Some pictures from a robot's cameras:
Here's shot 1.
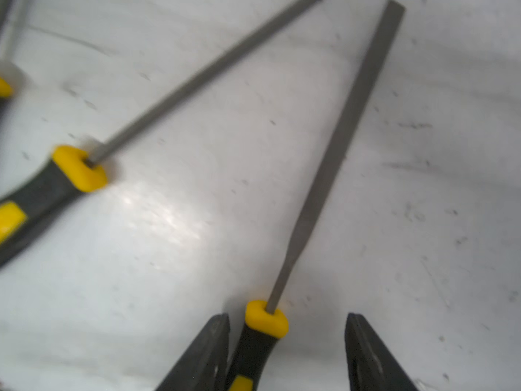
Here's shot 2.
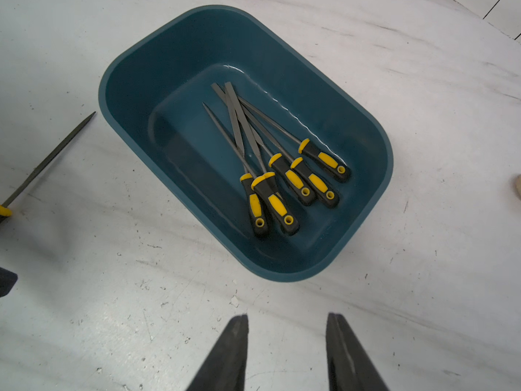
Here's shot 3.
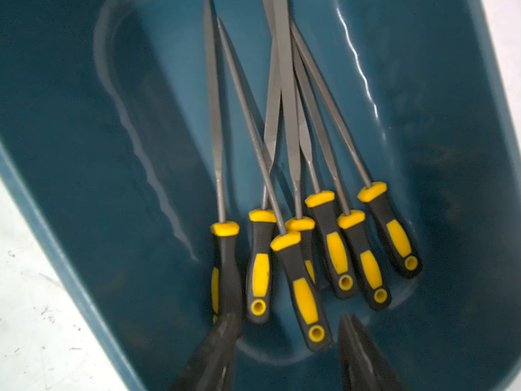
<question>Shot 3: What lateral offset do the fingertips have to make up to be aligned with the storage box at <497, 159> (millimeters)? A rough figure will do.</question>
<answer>right 85</answer>
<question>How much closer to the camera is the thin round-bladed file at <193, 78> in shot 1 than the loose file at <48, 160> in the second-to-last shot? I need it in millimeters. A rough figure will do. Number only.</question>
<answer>160</answer>
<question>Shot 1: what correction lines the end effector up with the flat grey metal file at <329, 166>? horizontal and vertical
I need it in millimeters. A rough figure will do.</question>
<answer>right 15 / up 52</answer>
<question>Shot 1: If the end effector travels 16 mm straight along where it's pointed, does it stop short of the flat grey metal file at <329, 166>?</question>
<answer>Yes.</answer>
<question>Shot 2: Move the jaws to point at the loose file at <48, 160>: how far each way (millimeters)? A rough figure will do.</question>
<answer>left 245 / up 1</answer>
